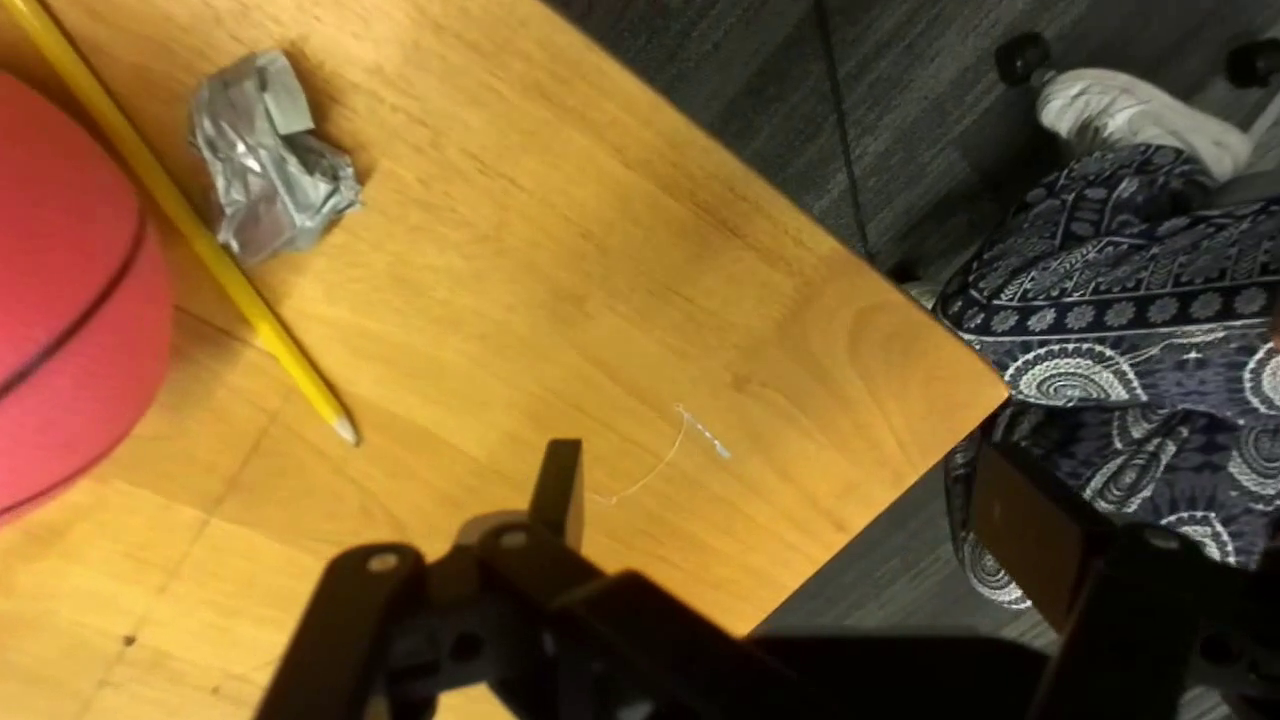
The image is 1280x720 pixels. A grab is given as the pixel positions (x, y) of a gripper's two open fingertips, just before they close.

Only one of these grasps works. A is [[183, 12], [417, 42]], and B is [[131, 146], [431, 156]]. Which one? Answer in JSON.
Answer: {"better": "B", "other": "slips"}

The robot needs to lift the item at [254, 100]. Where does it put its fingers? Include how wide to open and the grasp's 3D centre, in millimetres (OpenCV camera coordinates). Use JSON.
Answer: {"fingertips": [[174, 146], [391, 168]], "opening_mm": 58, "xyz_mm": [-103, -60, 211]}

